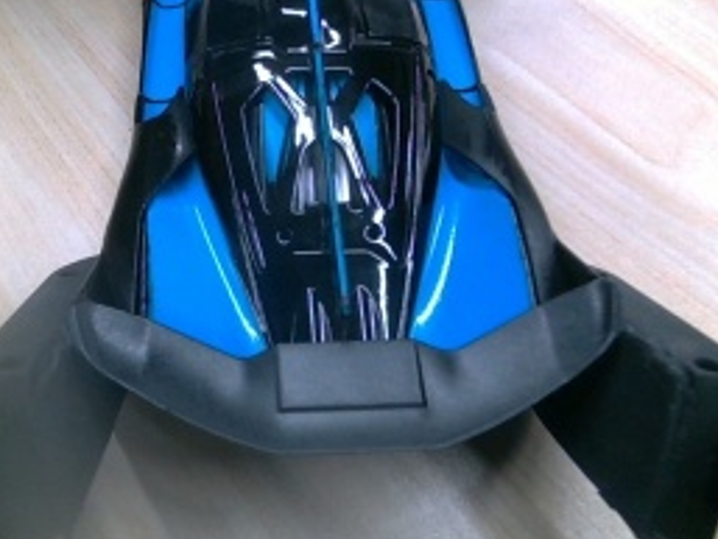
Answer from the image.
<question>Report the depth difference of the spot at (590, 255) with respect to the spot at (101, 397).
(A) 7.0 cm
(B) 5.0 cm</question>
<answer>B</answer>
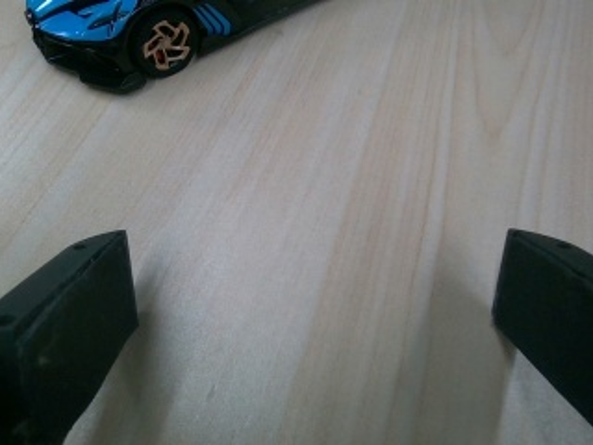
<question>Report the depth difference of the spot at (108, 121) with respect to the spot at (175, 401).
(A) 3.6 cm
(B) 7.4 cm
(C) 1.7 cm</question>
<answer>A</answer>
